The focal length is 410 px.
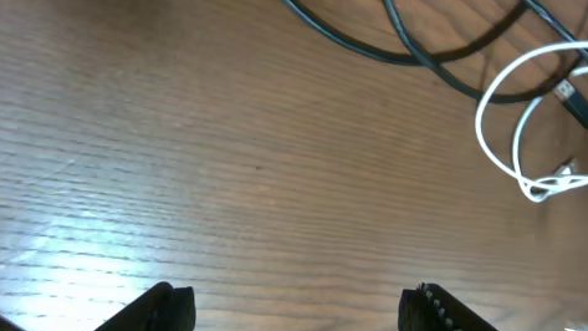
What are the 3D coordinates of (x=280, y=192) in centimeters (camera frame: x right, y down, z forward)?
(-0.7, 1.4, 21.7)

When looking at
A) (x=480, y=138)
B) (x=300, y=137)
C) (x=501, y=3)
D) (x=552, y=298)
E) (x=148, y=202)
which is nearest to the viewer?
(x=148, y=202)

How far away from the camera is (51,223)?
17.2cm

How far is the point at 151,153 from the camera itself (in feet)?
0.60

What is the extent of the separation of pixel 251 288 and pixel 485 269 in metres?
0.20

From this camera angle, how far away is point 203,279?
0.698 feet

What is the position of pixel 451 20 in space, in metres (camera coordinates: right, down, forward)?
(0.092, -0.084, 0.232)

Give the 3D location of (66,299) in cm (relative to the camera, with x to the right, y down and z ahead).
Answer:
(-10.4, 6.1, 18.5)

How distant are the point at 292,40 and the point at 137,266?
132 mm

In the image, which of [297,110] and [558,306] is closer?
[297,110]

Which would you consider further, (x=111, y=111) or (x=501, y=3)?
(x=501, y=3)

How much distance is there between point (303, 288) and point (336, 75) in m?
0.13

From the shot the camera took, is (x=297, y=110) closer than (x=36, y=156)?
No

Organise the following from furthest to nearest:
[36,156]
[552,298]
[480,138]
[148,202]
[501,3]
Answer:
[552,298]
[480,138]
[501,3]
[148,202]
[36,156]

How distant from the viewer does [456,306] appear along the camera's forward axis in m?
0.08

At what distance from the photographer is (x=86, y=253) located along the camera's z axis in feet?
0.60

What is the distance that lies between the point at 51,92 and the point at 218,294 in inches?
5.03

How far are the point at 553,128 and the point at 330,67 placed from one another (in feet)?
0.68

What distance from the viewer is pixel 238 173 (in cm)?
20.3

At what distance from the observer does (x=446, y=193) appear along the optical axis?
275 mm

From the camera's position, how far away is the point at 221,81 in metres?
0.18

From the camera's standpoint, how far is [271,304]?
238 mm

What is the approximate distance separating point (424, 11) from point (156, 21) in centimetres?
14.3
